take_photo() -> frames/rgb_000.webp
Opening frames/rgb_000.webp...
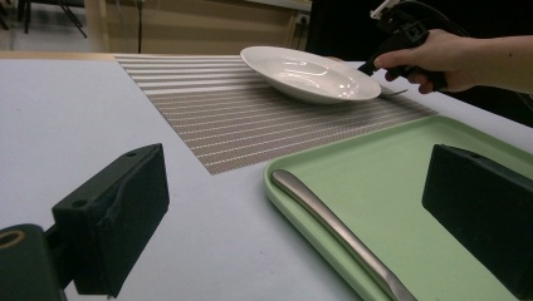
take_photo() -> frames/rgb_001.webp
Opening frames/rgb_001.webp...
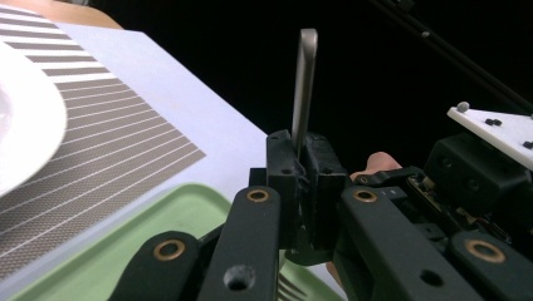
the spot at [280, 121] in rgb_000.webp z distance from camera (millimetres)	320
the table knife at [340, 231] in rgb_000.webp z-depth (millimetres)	178
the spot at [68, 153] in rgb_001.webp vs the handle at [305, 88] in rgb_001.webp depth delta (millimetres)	138
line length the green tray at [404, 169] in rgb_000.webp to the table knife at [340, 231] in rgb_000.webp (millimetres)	140
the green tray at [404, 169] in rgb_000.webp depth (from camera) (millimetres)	278
